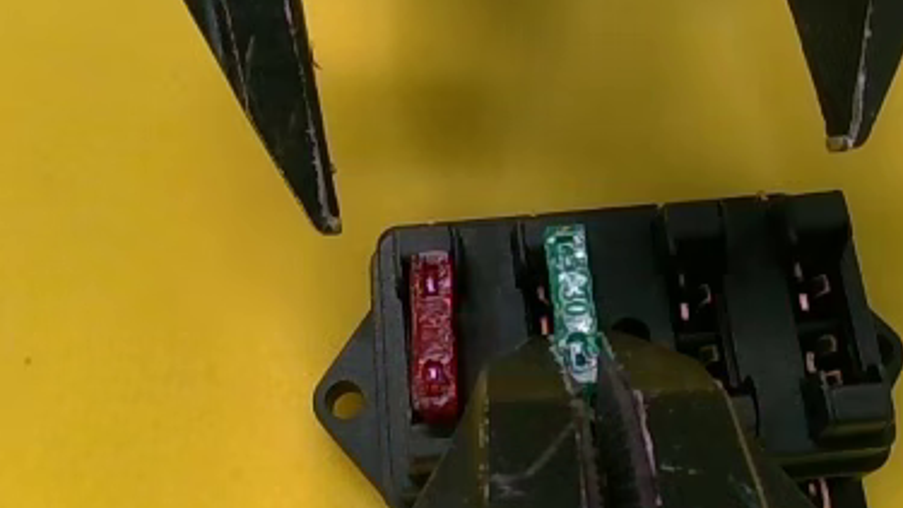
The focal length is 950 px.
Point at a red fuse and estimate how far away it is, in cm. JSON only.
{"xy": [434, 352], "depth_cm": 12.0}
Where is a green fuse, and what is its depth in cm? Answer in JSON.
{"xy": [574, 340], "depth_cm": 10.3}
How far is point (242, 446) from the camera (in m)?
0.138
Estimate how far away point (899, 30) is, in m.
0.120
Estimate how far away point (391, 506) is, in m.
0.123
